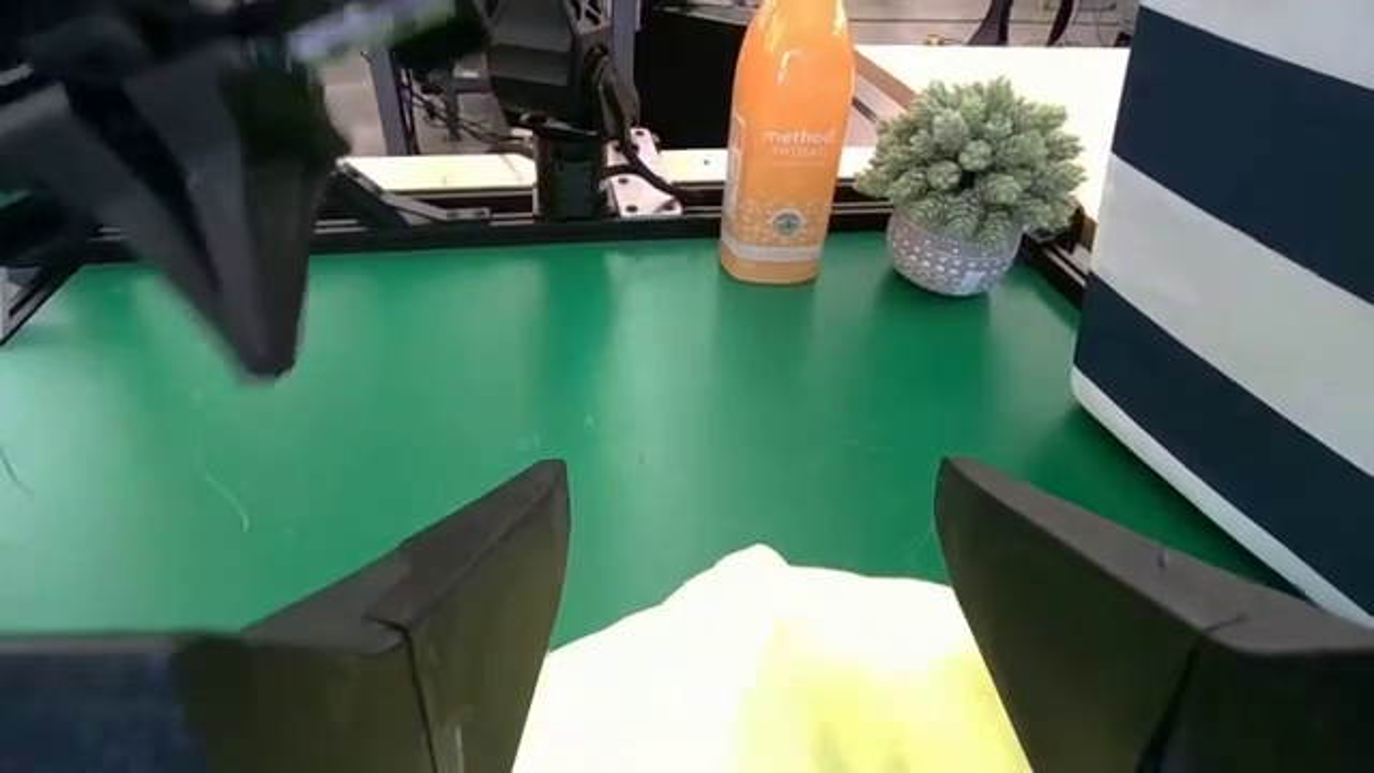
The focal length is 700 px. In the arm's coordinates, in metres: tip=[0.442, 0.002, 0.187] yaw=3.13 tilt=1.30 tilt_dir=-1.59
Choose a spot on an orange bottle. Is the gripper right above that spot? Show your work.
Orange bottle: at (795, 71)
Where the gripper would land: below the picture
Error right in the picture: about 0.059 m
Error up in the picture: about 0.382 m
Picture right, in the arm's axes = (cos(yaw), sin(yaw)) = (cos(3.13), sin(3.13)) = (-1.000, 0.012)
Picture up, in the arm's axes = (-sin(yaw), cos(yaw)) = (-0.012, -1.000)
Move = error right * picture right + error up * picture up = 0.059 * (-1.000, 0.012) + 0.382 * (-0.012, -1.000) = (-0.064, -0.381) m
New position = tip + move = (0.442, 0.002) + (-0.064, -0.381) = (0.378, -0.379) m
Length of the move = sqrt((-0.064)^2 + (-0.381)^2) = 0.386 m
Lined up (within 0.02 m)? 0.386 >= 0.02, so no
